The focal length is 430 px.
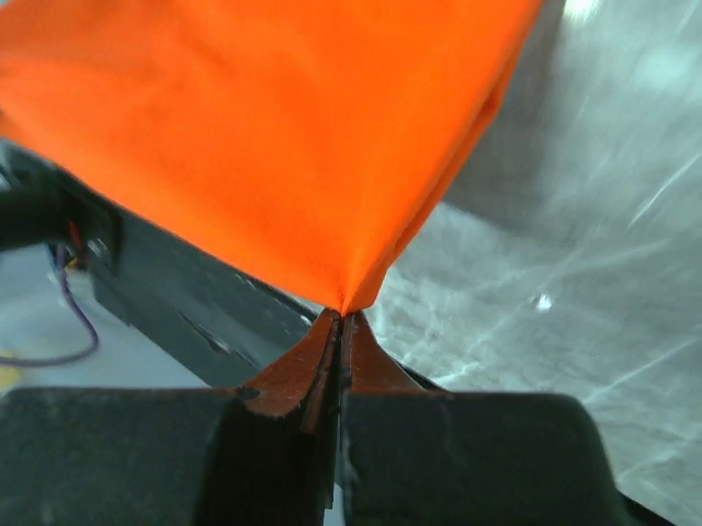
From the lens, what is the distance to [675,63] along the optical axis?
0.484 ft

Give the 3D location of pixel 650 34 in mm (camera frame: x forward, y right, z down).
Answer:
(149, 102, -79)

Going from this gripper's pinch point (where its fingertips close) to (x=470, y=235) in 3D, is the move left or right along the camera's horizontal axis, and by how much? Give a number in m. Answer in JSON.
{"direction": "right", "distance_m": 0.058}

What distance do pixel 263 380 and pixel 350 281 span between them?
0.065 m

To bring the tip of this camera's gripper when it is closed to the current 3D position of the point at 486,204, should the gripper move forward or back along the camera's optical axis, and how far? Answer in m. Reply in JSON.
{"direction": "forward", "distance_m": 0.049}

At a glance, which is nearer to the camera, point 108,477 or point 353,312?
point 108,477

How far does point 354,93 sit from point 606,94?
0.097 meters

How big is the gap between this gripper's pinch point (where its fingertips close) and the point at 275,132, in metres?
0.088

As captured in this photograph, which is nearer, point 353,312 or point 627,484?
point 353,312

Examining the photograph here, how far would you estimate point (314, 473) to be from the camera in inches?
2.47

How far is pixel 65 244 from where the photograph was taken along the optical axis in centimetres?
42.3

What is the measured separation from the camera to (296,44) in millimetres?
184

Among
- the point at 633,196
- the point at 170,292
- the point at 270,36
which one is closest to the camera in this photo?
the point at 633,196

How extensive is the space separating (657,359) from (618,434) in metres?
0.042

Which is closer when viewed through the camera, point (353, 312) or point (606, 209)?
point (353, 312)

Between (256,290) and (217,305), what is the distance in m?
0.047

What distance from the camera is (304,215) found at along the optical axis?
0.564 ft

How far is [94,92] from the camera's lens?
0.198 meters

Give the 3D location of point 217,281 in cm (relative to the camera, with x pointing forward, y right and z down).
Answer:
(32.4, -10.7, 1.5)

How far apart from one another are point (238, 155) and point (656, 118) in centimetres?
16.3

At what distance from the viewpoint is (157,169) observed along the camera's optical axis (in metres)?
0.189

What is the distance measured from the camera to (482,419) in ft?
0.106

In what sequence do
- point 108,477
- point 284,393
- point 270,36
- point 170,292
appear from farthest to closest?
point 170,292, point 270,36, point 284,393, point 108,477

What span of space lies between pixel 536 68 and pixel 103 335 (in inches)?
19.16

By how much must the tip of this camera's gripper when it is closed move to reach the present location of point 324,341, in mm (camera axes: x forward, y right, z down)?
(-43, -3, 1)

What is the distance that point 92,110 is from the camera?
197 millimetres

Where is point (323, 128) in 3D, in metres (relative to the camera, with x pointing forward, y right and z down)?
(0.181, -0.015, -0.056)
